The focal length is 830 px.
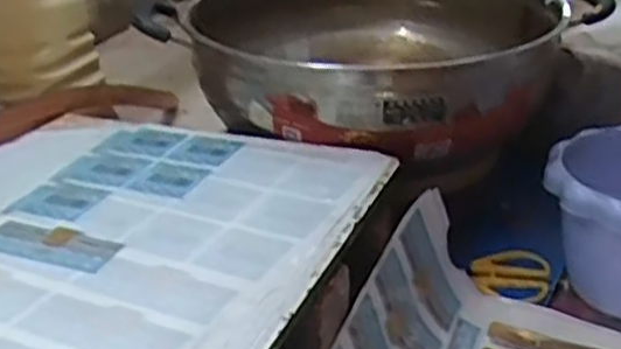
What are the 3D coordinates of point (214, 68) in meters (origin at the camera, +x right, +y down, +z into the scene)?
(-0.076, -0.084, 0.658)

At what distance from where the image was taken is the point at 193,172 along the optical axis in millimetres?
596

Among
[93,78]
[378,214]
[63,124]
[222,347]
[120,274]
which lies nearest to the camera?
[222,347]

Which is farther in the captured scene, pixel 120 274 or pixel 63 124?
pixel 63 124

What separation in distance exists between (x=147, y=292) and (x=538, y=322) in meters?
0.310

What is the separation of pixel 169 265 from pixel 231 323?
0.076m

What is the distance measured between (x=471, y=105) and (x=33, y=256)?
311mm

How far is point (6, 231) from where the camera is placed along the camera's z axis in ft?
1.775

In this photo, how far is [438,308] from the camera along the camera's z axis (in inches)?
23.98

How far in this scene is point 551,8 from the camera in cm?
71.6

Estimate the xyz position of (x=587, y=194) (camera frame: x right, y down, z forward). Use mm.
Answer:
(193, 14, 571)

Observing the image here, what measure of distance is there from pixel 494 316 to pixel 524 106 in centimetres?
16.6

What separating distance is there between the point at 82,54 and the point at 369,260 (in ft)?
1.151

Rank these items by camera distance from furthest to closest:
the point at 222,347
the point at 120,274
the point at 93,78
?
the point at 93,78
the point at 120,274
the point at 222,347

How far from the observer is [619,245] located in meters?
0.605

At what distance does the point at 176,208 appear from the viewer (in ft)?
1.805

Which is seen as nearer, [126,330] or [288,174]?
[126,330]

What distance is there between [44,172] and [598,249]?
16.43 inches

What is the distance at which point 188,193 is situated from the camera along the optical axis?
0.568 metres

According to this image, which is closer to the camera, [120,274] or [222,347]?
[222,347]

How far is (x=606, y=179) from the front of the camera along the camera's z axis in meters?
0.580

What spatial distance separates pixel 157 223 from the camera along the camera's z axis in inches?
21.19

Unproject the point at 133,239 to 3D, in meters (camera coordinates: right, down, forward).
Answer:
(-0.109, 0.040, 0.520)
